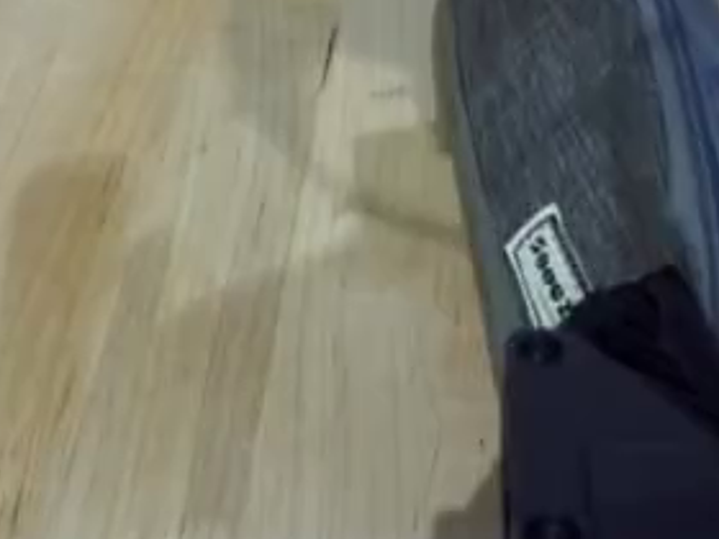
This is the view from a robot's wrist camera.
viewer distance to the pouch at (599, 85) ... 21.4 centimeters.
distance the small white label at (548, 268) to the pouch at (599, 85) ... 4.6 centimeters.
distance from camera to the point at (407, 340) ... 26.9 centimeters.
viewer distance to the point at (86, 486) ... 24.9 centimeters.
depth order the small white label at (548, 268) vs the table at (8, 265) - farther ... The table.
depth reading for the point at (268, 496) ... 24.6 centimeters.
